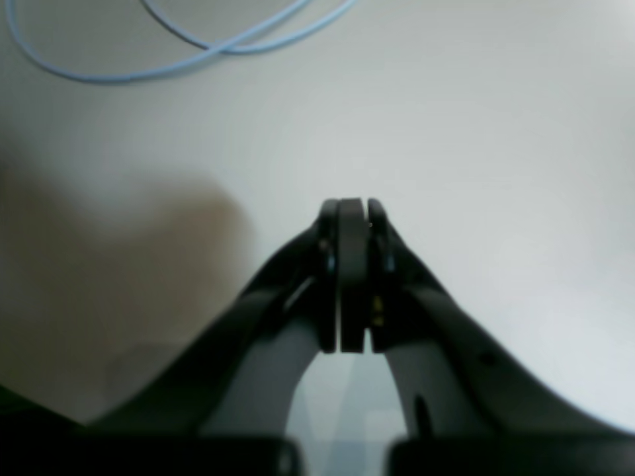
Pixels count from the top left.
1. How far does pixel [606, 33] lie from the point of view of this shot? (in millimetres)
186
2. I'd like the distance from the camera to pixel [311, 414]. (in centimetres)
17.7
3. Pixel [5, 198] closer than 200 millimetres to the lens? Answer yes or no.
No
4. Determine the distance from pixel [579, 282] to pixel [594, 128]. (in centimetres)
8.3
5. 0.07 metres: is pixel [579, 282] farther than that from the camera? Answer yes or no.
Yes
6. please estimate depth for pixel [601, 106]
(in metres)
0.178
